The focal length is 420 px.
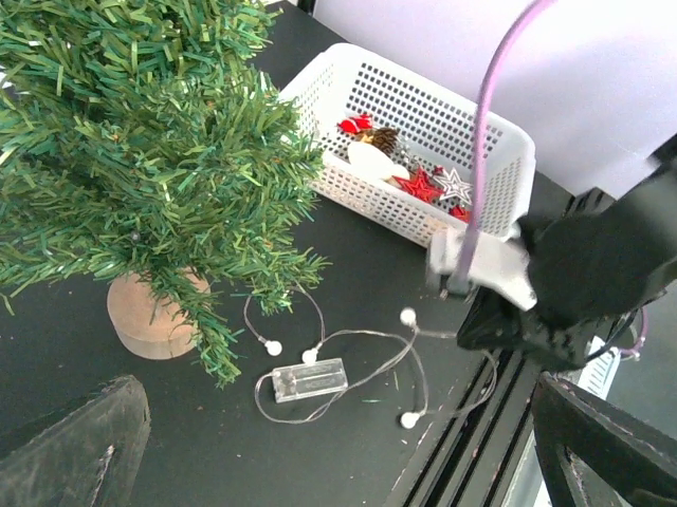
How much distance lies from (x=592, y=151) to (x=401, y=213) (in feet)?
1.564

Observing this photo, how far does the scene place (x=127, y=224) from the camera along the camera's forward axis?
0.265m

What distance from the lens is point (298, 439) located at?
413 mm

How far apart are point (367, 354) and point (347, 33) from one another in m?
0.763

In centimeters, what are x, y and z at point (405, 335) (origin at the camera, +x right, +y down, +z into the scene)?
(8.0, 9.7, 51.0)

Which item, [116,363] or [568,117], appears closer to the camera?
[116,363]

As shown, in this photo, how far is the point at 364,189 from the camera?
20.61 inches

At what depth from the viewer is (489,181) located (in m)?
0.670

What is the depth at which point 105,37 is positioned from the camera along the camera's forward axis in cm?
17.6

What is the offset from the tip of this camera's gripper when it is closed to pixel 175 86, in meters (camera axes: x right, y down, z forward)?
(-0.077, -0.112, 0.095)

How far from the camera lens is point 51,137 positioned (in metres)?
0.197

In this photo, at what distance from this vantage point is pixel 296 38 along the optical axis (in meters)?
0.814

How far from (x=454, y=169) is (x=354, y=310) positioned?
321mm

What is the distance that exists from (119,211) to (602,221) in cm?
26.6

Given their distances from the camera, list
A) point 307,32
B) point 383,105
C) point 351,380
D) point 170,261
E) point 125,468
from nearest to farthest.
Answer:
point 125,468, point 170,261, point 351,380, point 383,105, point 307,32

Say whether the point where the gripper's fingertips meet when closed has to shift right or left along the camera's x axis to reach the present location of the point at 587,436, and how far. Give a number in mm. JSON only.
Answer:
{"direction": "right", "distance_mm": 44}

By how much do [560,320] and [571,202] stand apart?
22.31 inches

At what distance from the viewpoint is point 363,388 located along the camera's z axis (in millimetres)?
460

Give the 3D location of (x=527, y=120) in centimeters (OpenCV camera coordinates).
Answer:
(36.4, -26.5, 80.6)

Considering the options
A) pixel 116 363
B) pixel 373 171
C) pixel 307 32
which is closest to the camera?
pixel 116 363

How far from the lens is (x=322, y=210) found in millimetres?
584

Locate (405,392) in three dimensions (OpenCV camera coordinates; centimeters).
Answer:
(7.4, 15.4, 47.0)

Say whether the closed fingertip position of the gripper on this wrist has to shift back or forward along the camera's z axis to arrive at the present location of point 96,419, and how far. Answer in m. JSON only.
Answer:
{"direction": "back", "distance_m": 0.020}

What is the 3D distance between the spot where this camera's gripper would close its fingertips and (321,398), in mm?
365

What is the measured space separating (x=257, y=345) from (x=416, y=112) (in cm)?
45.0

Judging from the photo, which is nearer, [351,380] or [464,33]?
[351,380]

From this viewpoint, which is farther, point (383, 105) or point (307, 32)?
point (307, 32)
